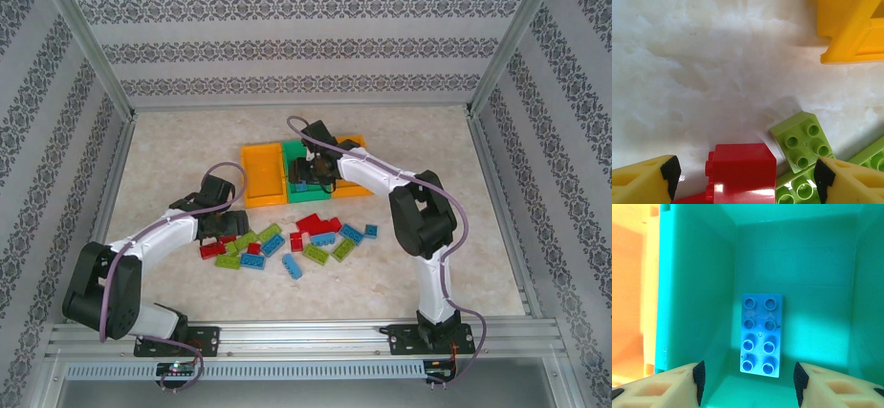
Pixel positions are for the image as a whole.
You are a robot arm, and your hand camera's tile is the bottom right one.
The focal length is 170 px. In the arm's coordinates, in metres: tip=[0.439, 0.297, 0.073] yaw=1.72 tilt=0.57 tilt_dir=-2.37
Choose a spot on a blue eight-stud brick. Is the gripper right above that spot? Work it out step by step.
Blue eight-stud brick: at (761, 336)
Going straight down, the gripper lands at: (765, 354)
Gap right in the image ≈ -0.004 m
Gap up in the image ≈ 0.013 m
Image right, in the arm's axes = (cos(yaw), sin(yaw)) = (cos(1.72), sin(1.72)) = (-0.149, 0.989)
Image up, in the arm's axes = (-sin(yaw), cos(yaw)) = (-0.989, -0.149)
Move = gap right · image right + gap up · image up = -0.004 · (-0.149, 0.989) + 0.013 · (-0.989, -0.149) = (-0.012, -0.006) m
New position = tip + move = (0.439, 0.297) + (-0.012, -0.006) = (0.427, 0.291) m
Length of the move = √((-0.012)² + (-0.006)²) = 0.013 m
Lined up (within 0.02 m)? 0.013 < 0.02, so yes
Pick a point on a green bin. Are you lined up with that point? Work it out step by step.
Green bin: at (697, 289)
Going straight down, the gripper lands at: (765, 354)
Gap right in the image ≈ -0.034 m
Gap up in the image ≈ 0.047 m
Image right, in the arm's axes = (cos(yaw), sin(yaw)) = (cos(1.72), sin(1.72)) = (-0.149, 0.989)
Image up, in the arm's axes = (-sin(yaw), cos(yaw)) = (-0.989, -0.149)
Move = gap right · image right + gap up · image up = -0.034 · (-0.149, 0.989) + 0.047 · (-0.989, -0.149) = (-0.041, -0.041) m
New position = tip + move = (0.439, 0.297) + (-0.041, -0.041) = (0.398, 0.256) m
Length of the move = √((-0.041)² + (-0.041)²) = 0.058 m
Lined up (within 0.02 m)? 0.058 ≥ 0.02, so no
